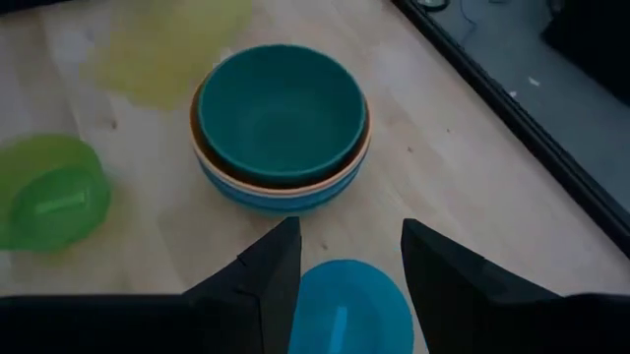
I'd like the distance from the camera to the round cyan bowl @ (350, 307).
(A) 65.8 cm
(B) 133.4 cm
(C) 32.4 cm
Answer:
(C) 32.4 cm
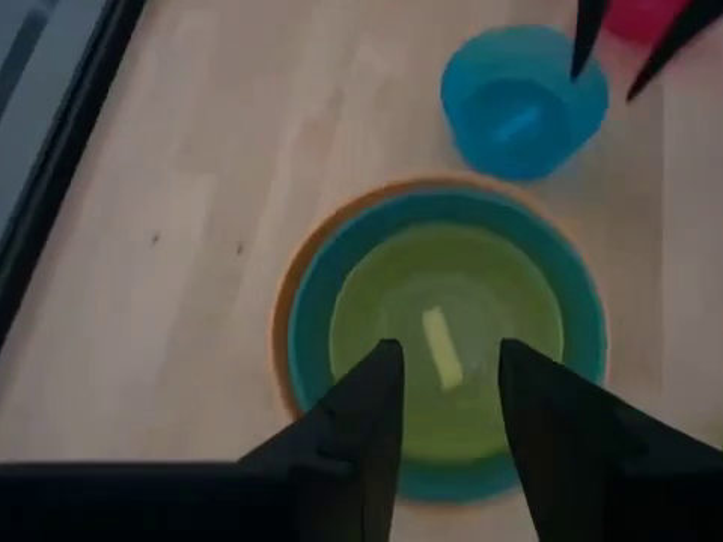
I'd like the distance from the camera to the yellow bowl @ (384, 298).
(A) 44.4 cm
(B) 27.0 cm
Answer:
(B) 27.0 cm
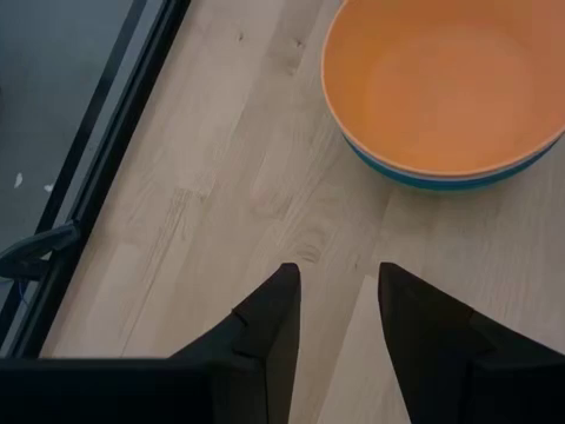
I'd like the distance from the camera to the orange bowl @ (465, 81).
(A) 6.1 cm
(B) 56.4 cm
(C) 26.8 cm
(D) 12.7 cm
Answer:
(C) 26.8 cm
